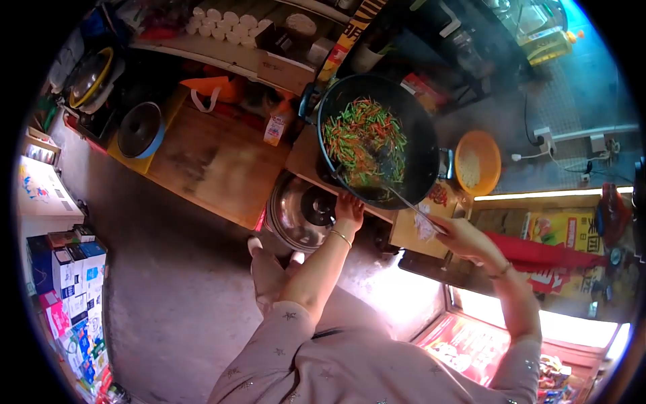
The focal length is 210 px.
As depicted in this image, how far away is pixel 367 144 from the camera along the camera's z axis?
0.600 m

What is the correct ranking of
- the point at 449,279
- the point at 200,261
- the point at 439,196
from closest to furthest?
the point at 439,196 → the point at 449,279 → the point at 200,261

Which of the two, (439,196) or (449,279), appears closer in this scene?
(439,196)

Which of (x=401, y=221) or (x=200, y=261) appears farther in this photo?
(x=200, y=261)

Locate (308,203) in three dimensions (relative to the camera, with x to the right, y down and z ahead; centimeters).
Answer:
(-9.8, -2.8, 77.1)

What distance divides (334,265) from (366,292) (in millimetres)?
1270

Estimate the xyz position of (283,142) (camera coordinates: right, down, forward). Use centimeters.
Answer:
(-20.7, -27.5, 78.6)

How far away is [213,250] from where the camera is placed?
1.144 meters

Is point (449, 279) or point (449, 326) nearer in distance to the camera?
point (449, 279)

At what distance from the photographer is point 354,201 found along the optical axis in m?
0.607

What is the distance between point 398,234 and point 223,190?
28.21 inches

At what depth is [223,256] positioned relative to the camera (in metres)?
1.172

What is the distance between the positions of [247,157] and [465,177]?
94.3 centimetres

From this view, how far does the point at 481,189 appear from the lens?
2.788ft

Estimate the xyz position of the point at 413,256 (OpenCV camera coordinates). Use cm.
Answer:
(58.7, 34.3, 144.5)

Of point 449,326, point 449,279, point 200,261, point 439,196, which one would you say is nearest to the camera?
point 439,196

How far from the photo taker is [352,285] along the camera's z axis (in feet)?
4.863

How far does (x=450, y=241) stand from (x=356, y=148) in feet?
1.195

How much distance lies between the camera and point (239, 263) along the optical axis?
1.198 meters

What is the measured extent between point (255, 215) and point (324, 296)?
53.1 cm

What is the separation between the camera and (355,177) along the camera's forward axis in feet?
1.835

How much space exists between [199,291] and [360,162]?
132.1 centimetres

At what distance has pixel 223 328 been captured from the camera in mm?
1156
